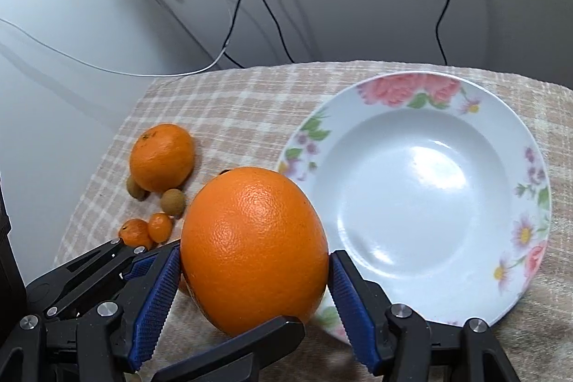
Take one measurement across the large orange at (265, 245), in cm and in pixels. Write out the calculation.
Actual size ≈ 5.8 cm
Endpoints: (181, 263), (324, 233)
Apparent size = √((324 - 181)² + (263 - 233)²) = 146 px
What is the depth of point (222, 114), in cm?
31.0
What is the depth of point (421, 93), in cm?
16.7
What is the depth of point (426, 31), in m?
0.30
